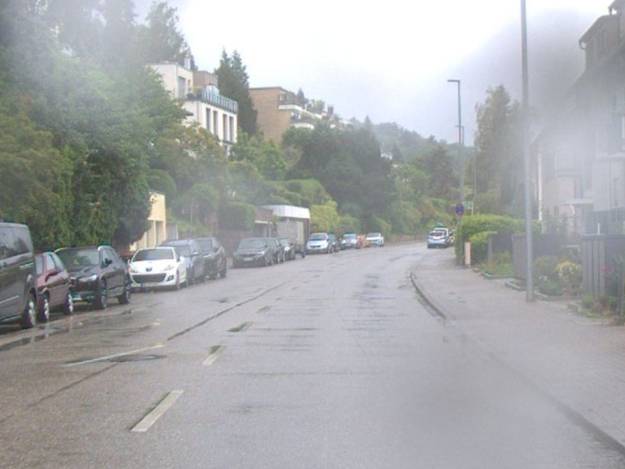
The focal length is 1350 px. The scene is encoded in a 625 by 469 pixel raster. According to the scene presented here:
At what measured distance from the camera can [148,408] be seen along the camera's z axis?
43.9 ft

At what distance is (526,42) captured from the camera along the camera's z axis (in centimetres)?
3039

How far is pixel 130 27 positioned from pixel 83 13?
8.41ft

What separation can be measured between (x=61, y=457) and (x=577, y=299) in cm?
2159

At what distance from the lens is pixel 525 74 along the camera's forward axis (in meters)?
30.3

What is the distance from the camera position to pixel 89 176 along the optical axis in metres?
47.9

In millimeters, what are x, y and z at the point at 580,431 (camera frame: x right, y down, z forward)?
(2330, 1635, 11644)

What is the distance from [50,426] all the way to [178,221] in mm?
67282

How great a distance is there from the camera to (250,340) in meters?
23.0

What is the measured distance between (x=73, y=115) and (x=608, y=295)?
19839 mm

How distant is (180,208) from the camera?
259 feet

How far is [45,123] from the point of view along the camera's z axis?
38540 millimetres

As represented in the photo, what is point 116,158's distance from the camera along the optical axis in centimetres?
4877

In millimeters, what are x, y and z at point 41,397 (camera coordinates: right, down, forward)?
(-2882, 1656, 14448)

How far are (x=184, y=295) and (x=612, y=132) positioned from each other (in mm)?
16013

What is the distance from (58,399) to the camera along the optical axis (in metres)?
14.1

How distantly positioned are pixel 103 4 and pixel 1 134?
39.1m

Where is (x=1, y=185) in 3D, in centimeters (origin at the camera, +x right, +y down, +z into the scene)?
(-764, -115, 3328)
